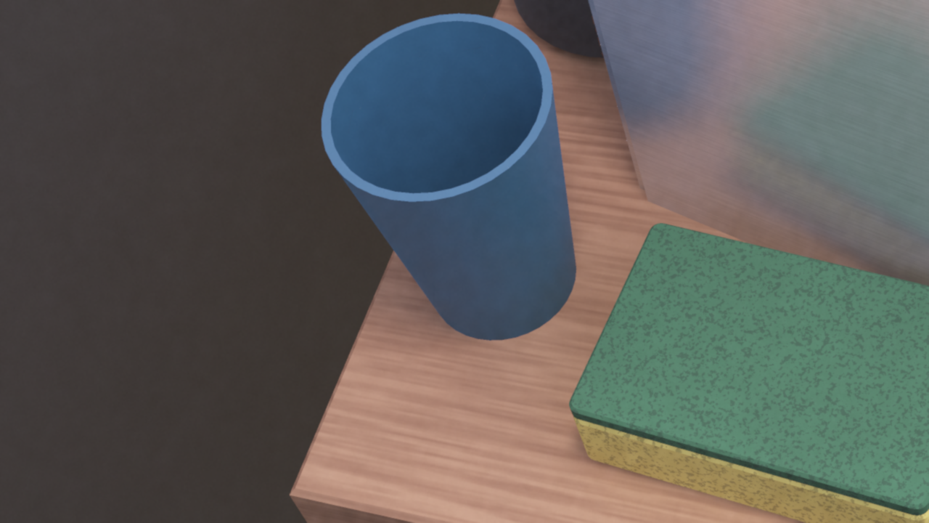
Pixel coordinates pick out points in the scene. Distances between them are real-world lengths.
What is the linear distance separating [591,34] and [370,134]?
4.42 inches

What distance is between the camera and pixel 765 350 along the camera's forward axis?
0.607 metres

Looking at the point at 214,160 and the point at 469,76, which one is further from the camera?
the point at 214,160

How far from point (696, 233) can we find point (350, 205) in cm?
56.1

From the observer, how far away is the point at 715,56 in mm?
590

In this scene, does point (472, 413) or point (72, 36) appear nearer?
point (472, 413)

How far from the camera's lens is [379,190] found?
59.6 centimetres

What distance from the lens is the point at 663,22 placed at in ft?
1.944

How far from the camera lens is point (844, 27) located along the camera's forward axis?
1.772 feet

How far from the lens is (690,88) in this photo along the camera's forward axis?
61.3cm

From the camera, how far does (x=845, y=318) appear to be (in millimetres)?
606

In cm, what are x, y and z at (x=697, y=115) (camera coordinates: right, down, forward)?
(7.3, -4.6, 62.3)

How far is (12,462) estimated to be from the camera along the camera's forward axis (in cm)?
89.7

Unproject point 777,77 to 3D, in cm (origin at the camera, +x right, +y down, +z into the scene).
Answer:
(9.1, -5.3, 57.9)

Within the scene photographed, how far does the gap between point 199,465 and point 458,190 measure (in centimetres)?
50.6

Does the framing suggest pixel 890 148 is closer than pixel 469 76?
Yes

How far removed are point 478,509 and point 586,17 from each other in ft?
0.603
